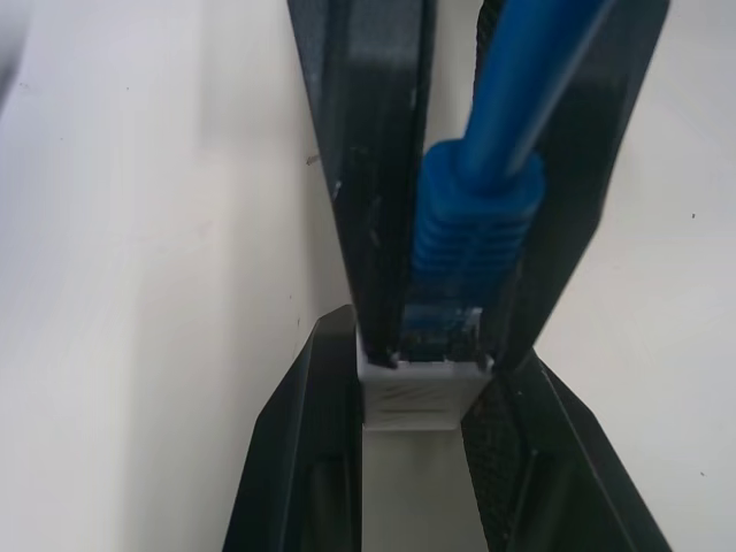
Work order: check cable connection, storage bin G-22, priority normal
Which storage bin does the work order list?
Bin G-22
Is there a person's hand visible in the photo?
No, there is no hand in view.
The white coupler at [420, 391]: more than 0.04 m from the lens or not? Answer in JSON.
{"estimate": true}
Along the viewing direction, how far away is the spot at [142, 365] (m)? Answer in JSON.
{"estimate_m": 0.105}
How far is the spot at [375, 423] from where the picture was taken (m)? Answer in JSON.
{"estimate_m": 0.079}
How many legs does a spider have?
A spider has eight legs.
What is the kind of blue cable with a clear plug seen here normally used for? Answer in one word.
Networking
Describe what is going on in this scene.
Dark gripper fingers at the bottom hold a small white block, while another pair of dark fingers from above holds a blue cable by its end. The cable's clear plug is at the white block. Behind them is a pale surface with a few small specks and marks.
